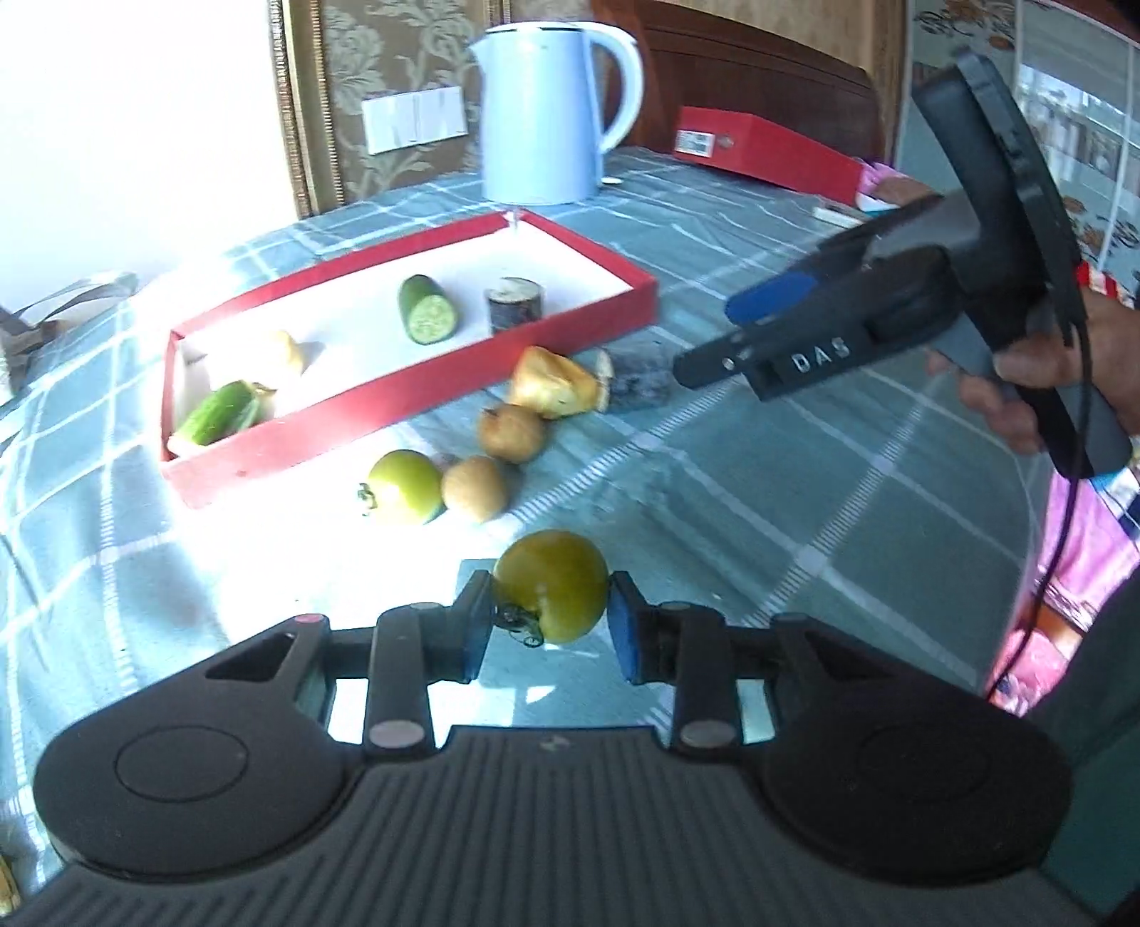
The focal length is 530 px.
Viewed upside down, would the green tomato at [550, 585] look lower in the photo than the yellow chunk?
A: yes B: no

B

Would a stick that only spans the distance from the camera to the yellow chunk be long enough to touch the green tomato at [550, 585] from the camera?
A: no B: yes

B

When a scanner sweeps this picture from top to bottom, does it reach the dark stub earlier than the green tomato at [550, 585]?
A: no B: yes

B

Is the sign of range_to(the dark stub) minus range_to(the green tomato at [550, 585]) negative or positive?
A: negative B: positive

B

